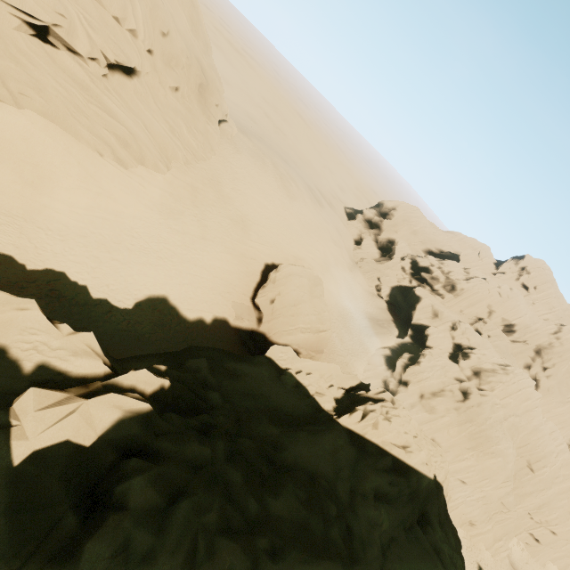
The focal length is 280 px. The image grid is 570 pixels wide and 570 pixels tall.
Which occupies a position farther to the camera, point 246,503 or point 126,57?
point 126,57

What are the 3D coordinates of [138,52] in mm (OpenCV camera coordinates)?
(-11333, -17948, 22047)

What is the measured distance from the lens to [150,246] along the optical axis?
23000 millimetres

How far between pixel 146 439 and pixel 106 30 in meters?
26.0

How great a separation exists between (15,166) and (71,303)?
29.9 ft

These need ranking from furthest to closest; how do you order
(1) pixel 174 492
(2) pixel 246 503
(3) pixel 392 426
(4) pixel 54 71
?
(4) pixel 54 71 → (3) pixel 392 426 → (2) pixel 246 503 → (1) pixel 174 492

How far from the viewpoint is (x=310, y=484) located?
10422 mm

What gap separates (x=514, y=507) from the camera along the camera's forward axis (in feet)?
118

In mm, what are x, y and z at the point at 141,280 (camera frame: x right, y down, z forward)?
(-10874, -370, 21547)

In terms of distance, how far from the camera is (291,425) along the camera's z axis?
13.3 metres

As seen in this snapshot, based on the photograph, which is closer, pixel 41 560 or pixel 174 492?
pixel 41 560

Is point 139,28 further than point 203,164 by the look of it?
No

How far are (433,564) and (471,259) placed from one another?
65012 mm

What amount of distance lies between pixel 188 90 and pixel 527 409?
58.8 m

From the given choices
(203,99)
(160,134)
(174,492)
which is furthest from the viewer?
(203,99)

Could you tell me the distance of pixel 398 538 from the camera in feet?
39.7

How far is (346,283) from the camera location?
50531mm

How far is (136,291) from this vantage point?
21031 mm

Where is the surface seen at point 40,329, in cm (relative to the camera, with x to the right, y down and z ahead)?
(-545, 98, 636)

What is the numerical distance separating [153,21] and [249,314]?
25.6 meters

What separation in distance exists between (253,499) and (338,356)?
29.7 meters

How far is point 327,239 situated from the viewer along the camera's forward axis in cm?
5072

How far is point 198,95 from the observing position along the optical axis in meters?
30.6
